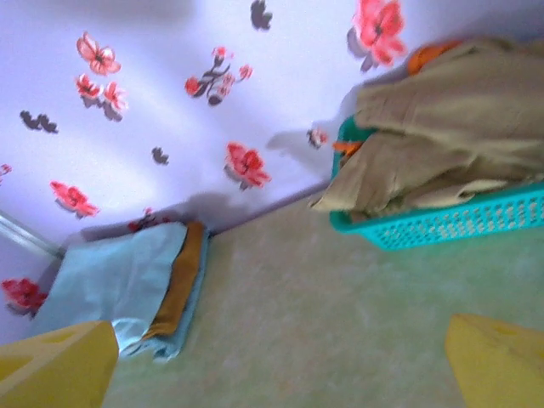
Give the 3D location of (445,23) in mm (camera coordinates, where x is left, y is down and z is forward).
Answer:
(-250, -264, 477)

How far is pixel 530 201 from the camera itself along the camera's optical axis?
0.348 meters

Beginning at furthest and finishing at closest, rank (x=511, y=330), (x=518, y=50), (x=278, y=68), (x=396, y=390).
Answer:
1. (x=278, y=68)
2. (x=518, y=50)
3. (x=396, y=390)
4. (x=511, y=330)

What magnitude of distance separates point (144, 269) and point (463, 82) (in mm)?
628

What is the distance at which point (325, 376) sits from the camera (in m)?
0.419

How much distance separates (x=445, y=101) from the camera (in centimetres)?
41.7

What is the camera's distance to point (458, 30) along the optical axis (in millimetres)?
482

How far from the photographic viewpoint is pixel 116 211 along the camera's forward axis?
77.8 centimetres

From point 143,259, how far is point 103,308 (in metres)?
0.125

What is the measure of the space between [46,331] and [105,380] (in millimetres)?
768

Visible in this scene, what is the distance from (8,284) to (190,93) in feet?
2.150

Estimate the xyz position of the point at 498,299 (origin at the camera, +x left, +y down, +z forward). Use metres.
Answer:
(-0.253, 0.107, 0.369)

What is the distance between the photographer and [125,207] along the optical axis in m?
0.770

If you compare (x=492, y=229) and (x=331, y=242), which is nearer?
(x=492, y=229)

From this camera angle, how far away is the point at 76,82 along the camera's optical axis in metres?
0.572

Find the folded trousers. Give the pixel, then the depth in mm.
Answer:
(106, 280), 718 mm

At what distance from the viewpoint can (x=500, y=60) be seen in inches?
16.33

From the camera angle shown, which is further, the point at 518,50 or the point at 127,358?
the point at 127,358
